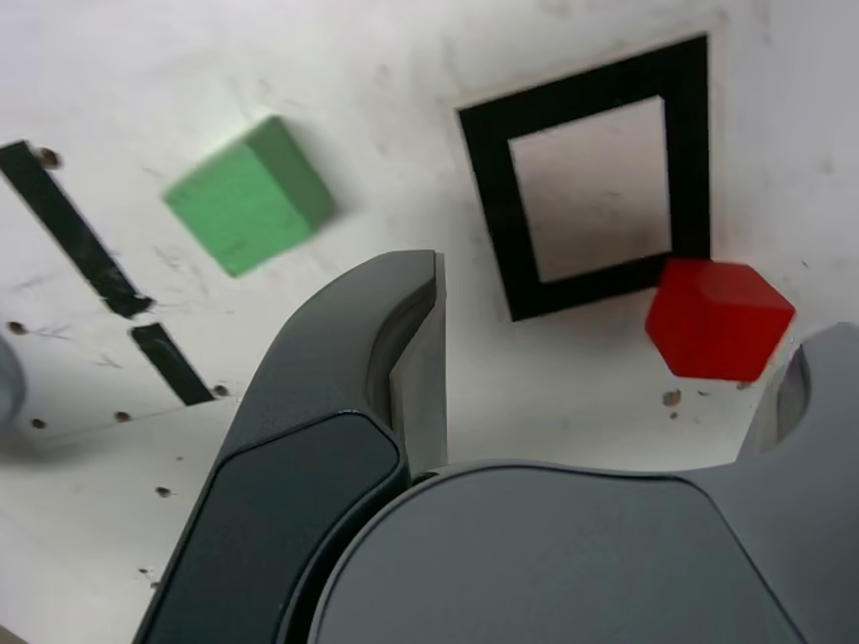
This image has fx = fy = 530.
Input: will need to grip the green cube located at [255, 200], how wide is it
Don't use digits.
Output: Five centimetres
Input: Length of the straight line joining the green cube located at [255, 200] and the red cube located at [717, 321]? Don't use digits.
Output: Nineteen centimetres
